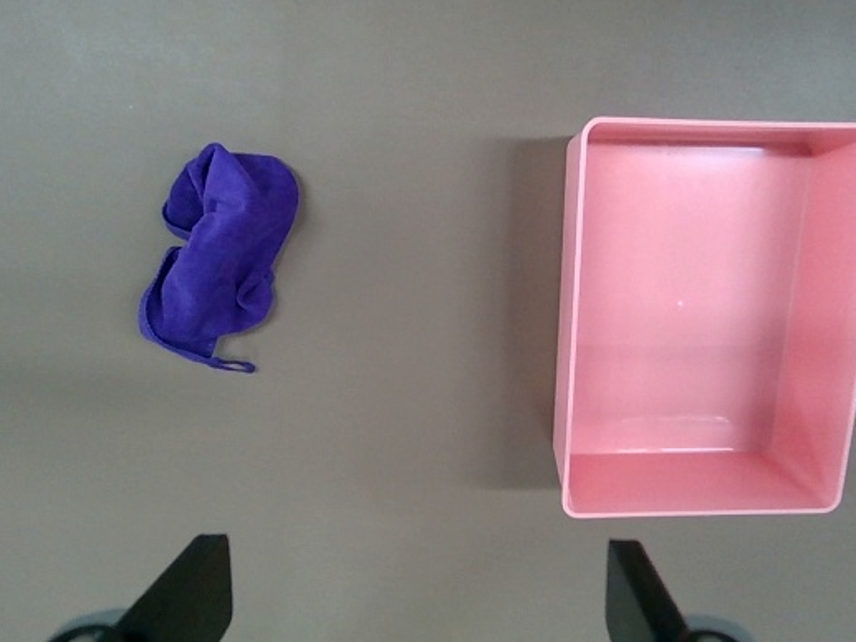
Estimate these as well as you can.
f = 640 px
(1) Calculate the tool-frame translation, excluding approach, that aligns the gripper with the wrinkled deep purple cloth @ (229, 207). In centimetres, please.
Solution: 17.2 cm to the left, 10.7 cm up.
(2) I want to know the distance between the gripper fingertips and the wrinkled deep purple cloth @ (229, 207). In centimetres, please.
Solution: Approx. 40.7 cm.
